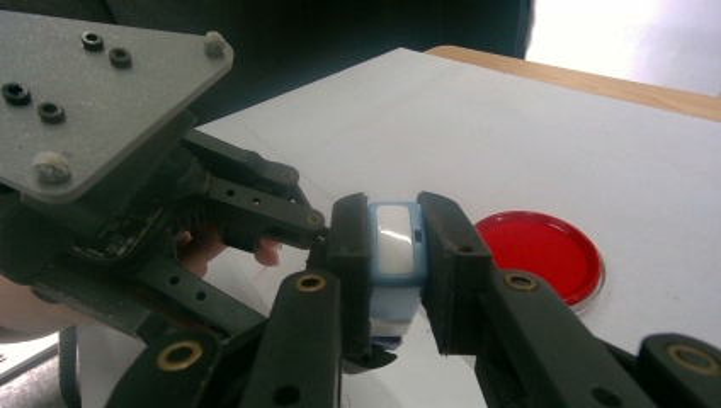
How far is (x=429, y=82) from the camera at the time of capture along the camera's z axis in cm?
47.1

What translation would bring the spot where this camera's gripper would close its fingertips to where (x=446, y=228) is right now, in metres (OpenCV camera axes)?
(0.010, -0.001, -0.031)

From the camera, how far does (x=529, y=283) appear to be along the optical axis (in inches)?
2.79

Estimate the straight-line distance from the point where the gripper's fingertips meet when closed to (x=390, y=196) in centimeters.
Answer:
19.4

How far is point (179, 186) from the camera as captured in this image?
0.419 feet

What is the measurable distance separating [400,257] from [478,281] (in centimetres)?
2.0

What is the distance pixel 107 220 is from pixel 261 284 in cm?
16.8

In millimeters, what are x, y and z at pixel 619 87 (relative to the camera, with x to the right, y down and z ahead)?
(306, -136, 432)

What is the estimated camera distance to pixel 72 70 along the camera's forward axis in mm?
82

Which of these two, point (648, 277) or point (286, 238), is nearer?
point (286, 238)

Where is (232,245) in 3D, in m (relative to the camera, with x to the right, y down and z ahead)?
(-0.060, 0.020, 0.173)

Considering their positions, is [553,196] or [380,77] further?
[380,77]

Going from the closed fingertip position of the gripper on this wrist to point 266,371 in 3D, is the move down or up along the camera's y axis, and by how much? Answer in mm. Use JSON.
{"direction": "down", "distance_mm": 16}

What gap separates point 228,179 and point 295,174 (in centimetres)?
2.7

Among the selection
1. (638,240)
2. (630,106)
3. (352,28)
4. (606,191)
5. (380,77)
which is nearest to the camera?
(638,240)

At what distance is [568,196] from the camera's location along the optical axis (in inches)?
10.76

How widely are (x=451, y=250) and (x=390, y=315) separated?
0.099ft

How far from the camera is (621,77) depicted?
1.398 m

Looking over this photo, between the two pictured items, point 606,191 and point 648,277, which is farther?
point 606,191

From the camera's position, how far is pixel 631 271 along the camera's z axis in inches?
8.52

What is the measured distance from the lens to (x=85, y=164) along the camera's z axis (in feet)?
0.243

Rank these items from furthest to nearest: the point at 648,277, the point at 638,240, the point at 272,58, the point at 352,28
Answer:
the point at 352,28, the point at 272,58, the point at 638,240, the point at 648,277

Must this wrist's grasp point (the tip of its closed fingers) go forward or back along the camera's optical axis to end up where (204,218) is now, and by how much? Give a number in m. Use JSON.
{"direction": "forward", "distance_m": 0.035}

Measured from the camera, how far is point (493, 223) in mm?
243

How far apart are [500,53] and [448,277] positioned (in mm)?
1414

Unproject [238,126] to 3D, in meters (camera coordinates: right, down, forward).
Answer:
(-0.148, -0.094, 0.451)

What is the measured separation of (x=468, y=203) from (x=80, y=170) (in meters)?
0.253
